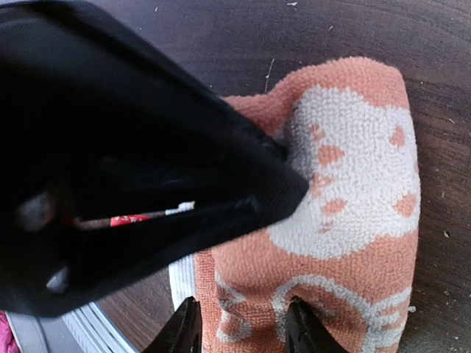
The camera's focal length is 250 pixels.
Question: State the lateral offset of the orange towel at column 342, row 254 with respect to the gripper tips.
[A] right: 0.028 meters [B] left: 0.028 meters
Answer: A

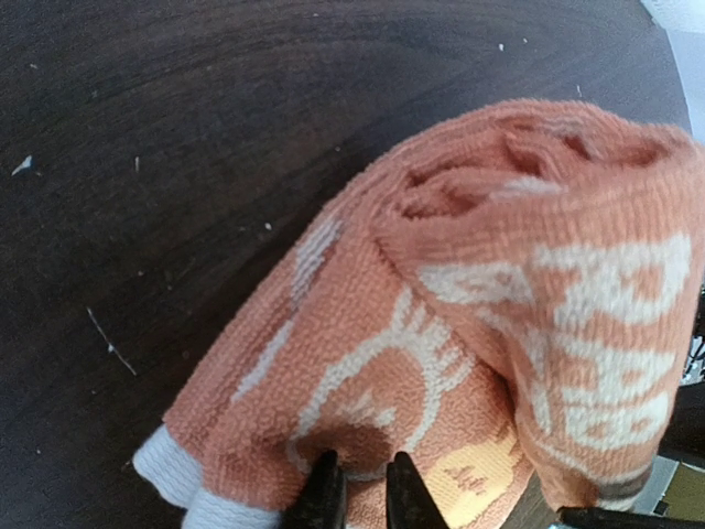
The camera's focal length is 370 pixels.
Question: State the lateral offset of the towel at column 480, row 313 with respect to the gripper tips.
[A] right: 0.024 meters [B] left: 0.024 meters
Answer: A

